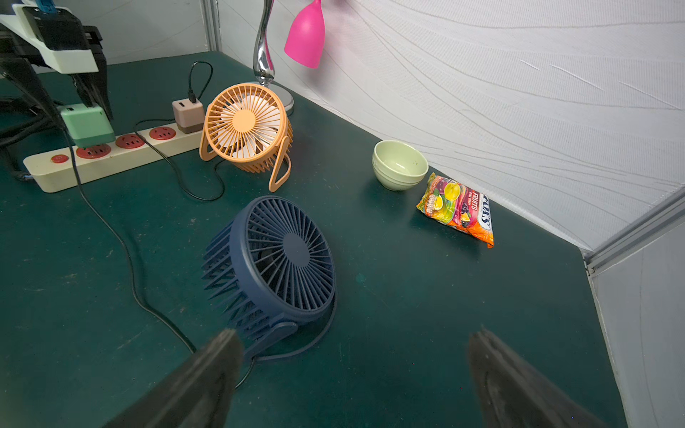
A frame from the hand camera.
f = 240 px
- Quick check: fingertips to the candy bag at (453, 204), along the approach axis, how far?
a) 53.2 cm b) 36.6 cm c) 77.3 cm d) 112.4 cm
- b) 36.6 cm
- how far left right up down to get on the orange fan at (248, 130)
a) 17.0 cm to the left / 2.3 cm down b) 17.0 cm to the right / 2.3 cm down c) 17.0 cm to the right / 2.3 cm up d) 17.0 cm to the left / 2.3 cm up
- d) 17.0 cm to the left / 2.3 cm up
- Robot self-check: advance 6 cm in gripper direction; still short of the blue desk fan at (269, 269)?
a) Yes b) No
- a) Yes
- Please estimate how far the orange fan at (248, 130) lies ahead of the gripper tips along its pointing axis.
a) 20.9 cm b) 33.8 cm
- b) 33.8 cm
